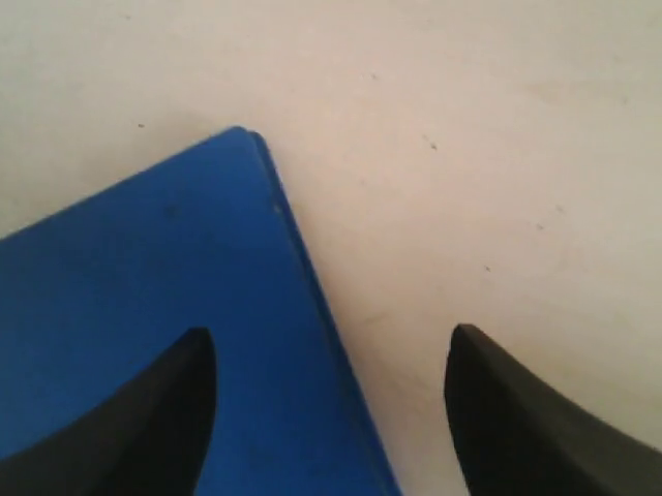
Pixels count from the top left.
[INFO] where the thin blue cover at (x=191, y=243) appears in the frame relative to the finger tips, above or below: above
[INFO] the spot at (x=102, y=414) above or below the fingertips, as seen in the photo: below
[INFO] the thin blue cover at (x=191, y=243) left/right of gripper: left
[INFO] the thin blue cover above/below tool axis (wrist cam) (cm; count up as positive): +1.1
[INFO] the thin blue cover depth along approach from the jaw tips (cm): 4.7
